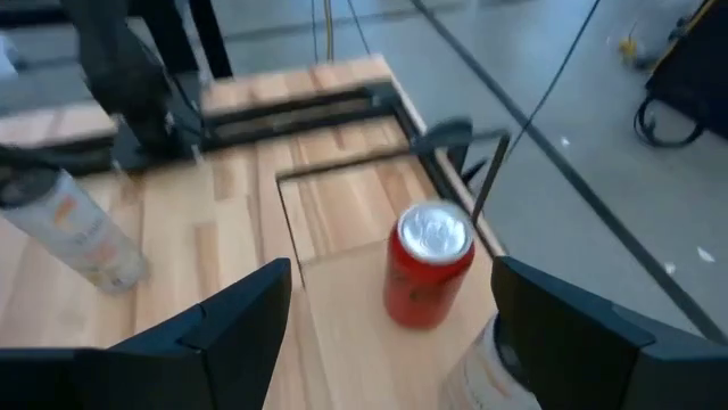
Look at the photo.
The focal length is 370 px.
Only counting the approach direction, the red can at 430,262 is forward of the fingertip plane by 13.5 centimeters.
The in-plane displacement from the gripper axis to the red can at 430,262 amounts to 3.8 centimeters to the right and 7.3 centimeters down.
